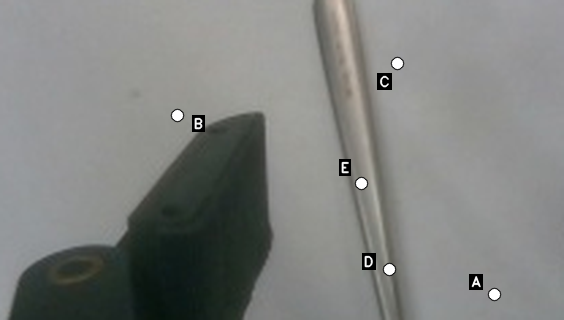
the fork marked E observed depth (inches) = 6.9
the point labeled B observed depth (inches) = 7.8
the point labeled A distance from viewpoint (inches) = 6.4
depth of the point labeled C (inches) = 7.1
